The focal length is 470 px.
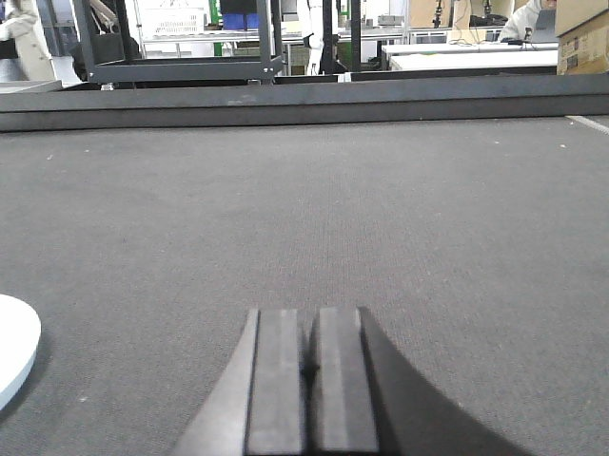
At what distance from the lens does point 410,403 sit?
7.7 centimetres

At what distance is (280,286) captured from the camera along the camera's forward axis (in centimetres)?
39.9

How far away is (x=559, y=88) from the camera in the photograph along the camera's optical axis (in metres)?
0.89

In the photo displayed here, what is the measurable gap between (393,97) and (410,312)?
65.0 cm

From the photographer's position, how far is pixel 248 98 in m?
0.94

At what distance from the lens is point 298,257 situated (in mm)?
446

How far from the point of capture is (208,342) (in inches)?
13.07

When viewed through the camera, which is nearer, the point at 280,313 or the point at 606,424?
the point at 280,313

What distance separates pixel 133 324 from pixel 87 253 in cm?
15.1

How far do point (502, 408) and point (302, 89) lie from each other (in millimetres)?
772

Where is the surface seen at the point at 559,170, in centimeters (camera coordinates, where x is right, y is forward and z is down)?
(34.1, 63.5, -5.6)

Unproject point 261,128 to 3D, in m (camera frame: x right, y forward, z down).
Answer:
(-0.088, 0.938, -0.167)

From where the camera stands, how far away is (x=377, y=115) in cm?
94.8

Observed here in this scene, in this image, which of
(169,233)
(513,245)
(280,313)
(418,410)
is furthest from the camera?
(169,233)

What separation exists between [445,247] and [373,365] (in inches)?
15.12

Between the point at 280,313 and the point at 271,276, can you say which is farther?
the point at 271,276

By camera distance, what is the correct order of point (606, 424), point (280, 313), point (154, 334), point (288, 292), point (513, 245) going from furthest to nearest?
point (513, 245) → point (288, 292) → point (154, 334) → point (606, 424) → point (280, 313)

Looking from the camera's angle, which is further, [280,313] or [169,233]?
[169,233]

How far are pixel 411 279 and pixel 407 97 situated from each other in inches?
23.81

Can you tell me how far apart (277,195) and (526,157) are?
1.235ft

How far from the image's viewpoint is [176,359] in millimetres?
318

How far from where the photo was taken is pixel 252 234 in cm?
49.9

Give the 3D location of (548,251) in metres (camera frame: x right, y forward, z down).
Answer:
(0.223, 0.436, 0.036)
